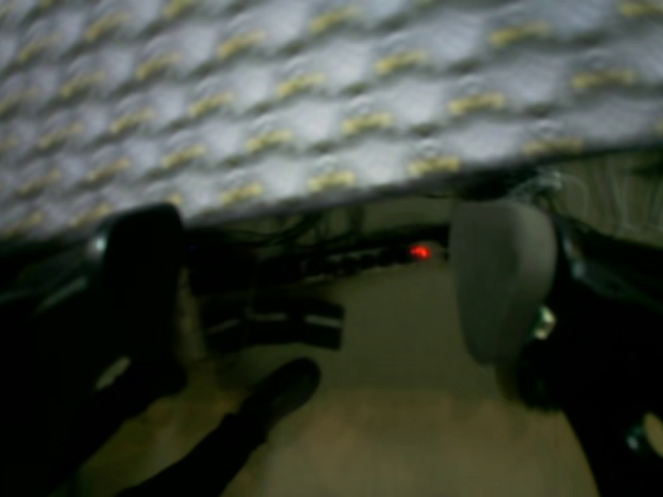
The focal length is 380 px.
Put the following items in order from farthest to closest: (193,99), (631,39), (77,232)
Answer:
(77,232) → (193,99) → (631,39)

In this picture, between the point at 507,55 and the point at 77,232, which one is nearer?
the point at 507,55

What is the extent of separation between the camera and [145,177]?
16.5cm

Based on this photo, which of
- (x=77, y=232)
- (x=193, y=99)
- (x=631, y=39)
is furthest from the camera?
(x=77, y=232)

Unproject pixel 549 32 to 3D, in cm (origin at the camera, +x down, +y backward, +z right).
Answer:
(-7.3, -12.7, 7.3)

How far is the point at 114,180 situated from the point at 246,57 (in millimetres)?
82

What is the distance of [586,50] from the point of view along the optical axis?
0.13 m

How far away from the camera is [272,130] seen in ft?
0.49

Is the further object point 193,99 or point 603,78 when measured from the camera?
point 193,99

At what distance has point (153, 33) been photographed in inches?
6.05

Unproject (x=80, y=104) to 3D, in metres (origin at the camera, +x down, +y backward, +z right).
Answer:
(-0.065, -0.165, -0.113)

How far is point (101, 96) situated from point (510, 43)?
16.6 cm

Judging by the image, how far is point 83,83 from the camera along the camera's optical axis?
0.536 feet

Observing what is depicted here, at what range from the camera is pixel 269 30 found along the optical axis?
145mm

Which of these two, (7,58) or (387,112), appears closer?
(387,112)

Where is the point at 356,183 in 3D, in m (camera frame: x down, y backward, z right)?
(-0.026, -0.148, 0.010)

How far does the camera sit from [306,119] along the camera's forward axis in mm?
148

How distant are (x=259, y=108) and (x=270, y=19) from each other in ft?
0.11

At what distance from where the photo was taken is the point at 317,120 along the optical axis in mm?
147

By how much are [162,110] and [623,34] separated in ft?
0.56

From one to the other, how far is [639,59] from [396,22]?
8.0 cm

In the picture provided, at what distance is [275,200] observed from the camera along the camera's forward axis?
15.5 centimetres

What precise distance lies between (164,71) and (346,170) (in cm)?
8.8
